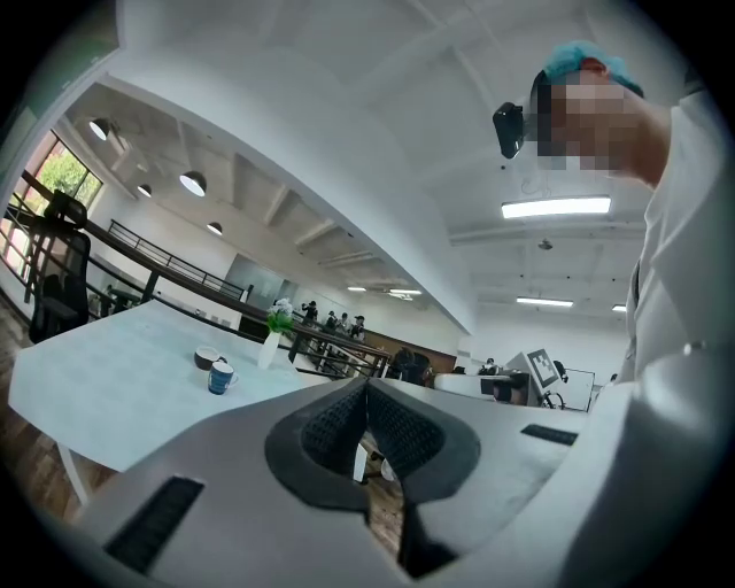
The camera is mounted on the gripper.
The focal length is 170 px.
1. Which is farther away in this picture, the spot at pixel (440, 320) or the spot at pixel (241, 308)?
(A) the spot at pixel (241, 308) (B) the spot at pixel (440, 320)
B
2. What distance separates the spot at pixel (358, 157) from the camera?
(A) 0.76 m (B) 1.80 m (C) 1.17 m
B
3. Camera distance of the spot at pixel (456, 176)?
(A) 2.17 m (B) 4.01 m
A
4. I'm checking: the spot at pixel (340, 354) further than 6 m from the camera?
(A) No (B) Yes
A
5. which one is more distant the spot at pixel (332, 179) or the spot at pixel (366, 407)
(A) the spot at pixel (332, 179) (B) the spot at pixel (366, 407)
A
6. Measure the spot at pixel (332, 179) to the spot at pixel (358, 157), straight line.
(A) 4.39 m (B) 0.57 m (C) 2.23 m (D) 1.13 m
B
